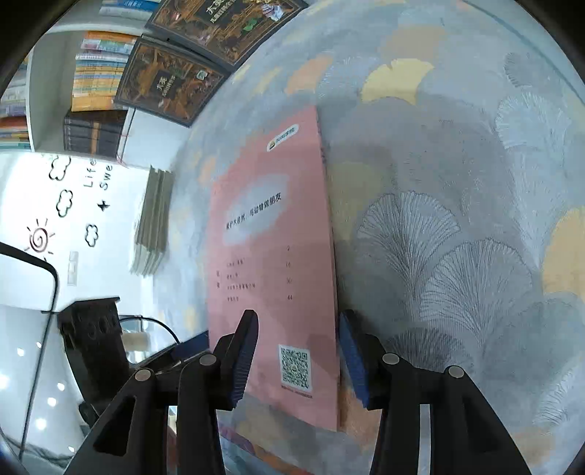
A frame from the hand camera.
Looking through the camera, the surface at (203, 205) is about 281 millimeters away.
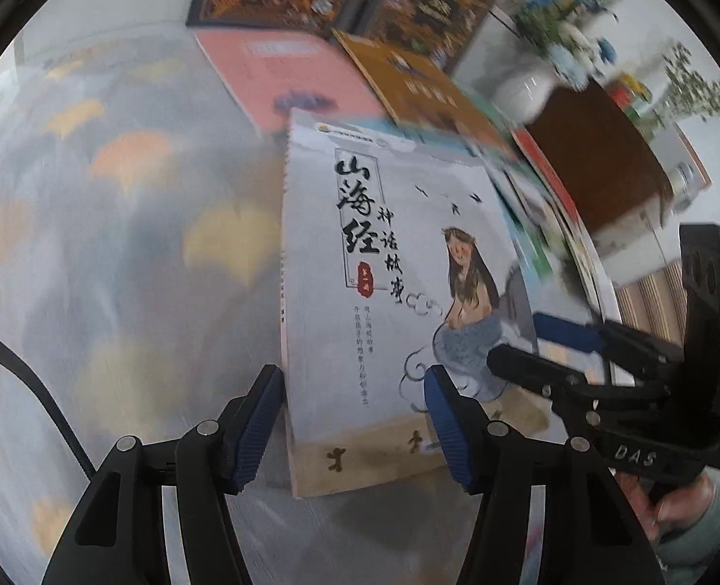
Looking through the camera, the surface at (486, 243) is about 187 millimeters away.
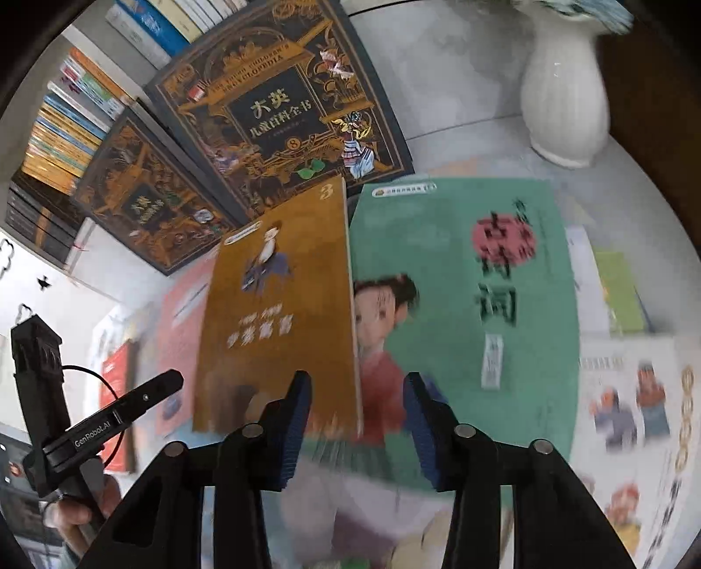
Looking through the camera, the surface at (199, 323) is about 269 millimeters away.
